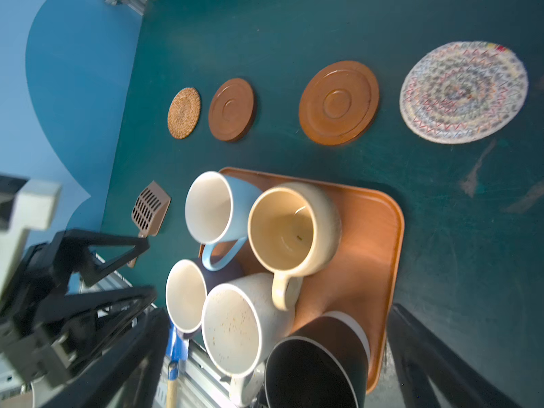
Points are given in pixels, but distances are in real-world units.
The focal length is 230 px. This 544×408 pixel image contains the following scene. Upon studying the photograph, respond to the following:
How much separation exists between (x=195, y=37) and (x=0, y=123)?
0.471 m

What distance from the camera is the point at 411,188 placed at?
0.858 ft

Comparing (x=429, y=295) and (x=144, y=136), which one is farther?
(x=144, y=136)

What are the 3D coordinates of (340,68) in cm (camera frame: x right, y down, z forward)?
(9.4, -17.4, 30.4)

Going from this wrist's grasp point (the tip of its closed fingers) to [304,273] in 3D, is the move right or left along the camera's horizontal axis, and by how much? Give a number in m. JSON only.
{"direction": "right", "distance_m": 0.035}

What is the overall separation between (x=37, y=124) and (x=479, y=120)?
84.4cm

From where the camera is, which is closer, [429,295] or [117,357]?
[117,357]

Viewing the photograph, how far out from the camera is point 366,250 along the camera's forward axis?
0.282 m

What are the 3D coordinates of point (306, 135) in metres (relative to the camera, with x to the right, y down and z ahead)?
(0.049, -0.093, 0.326)

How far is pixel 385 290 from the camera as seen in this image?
268 mm

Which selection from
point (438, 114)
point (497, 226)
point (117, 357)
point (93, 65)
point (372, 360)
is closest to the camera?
point (117, 357)

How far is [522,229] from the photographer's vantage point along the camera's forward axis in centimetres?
21.4

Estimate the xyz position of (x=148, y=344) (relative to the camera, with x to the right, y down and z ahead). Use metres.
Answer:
(-0.044, 0.047, 0.085)

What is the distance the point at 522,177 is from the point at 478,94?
8.6cm

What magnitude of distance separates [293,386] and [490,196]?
263mm

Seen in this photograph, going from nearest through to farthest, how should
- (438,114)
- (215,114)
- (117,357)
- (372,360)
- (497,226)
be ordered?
(117,357)
(497,226)
(438,114)
(372,360)
(215,114)

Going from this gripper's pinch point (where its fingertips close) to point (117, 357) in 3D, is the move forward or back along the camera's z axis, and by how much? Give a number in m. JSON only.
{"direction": "back", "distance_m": 0.027}

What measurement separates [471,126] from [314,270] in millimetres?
212

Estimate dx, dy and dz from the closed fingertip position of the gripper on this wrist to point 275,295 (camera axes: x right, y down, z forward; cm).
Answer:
(0.5, 4.9, 16.1)

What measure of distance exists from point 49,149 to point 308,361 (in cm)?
73.3

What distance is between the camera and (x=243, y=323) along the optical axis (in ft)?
1.096

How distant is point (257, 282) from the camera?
0.284m

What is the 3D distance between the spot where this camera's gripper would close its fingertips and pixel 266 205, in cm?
17.9

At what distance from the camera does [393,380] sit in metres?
0.263

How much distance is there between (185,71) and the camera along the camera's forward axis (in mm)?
507

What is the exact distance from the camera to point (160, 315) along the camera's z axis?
0.092m

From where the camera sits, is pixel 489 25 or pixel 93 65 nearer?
pixel 489 25
